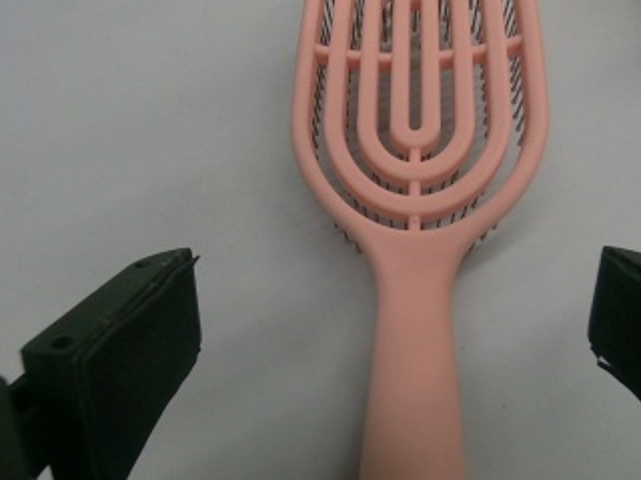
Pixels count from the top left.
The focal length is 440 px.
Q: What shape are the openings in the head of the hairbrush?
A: They are long, curved slots that form nested U shapes.
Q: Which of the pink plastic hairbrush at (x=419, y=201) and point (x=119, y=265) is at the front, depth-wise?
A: the pink plastic hairbrush at (x=419, y=201)
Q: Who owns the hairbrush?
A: I can't tell from the photo who owns the hairbrush.
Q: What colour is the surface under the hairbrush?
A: The surface is a pale greyish white.
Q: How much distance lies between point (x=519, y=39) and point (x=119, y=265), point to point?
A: 5.7 inches
